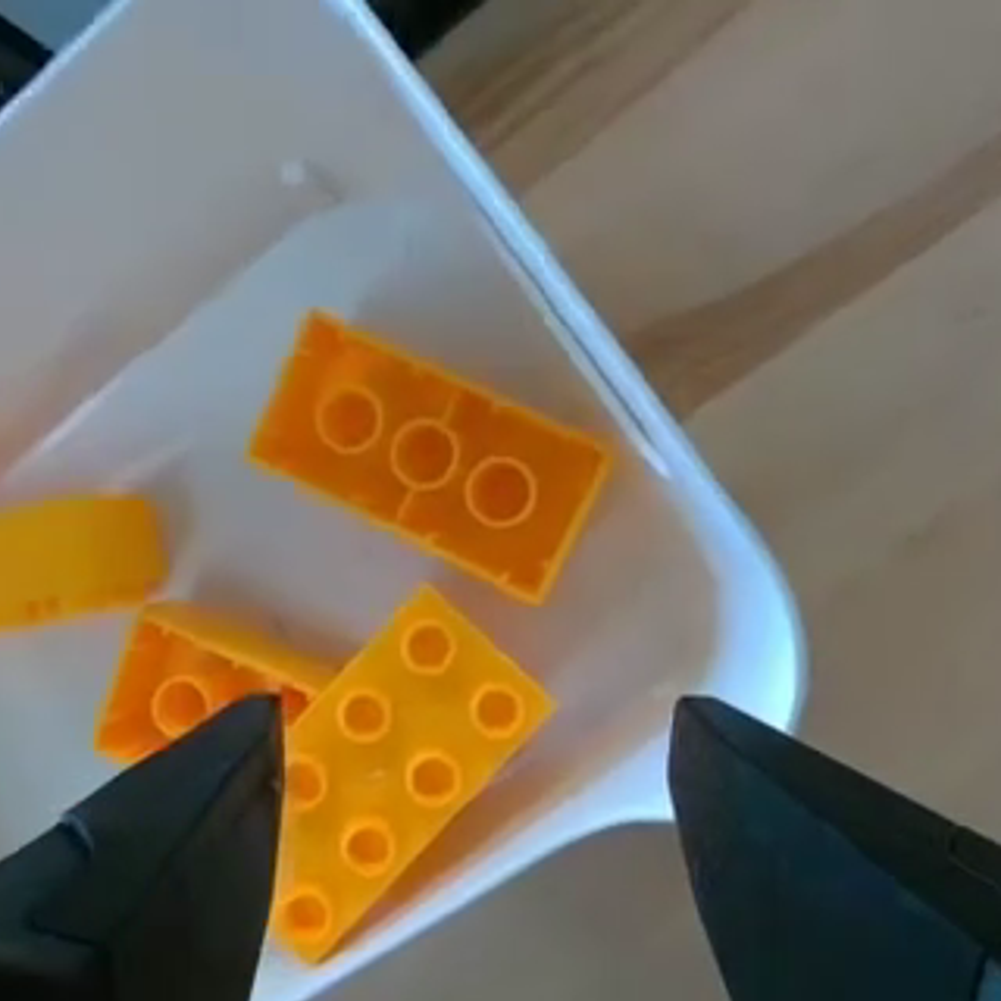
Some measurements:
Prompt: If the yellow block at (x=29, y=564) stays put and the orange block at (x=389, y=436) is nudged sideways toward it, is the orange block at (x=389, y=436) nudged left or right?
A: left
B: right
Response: A

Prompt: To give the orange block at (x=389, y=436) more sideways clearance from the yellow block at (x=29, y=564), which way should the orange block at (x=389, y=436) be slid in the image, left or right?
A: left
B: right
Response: B

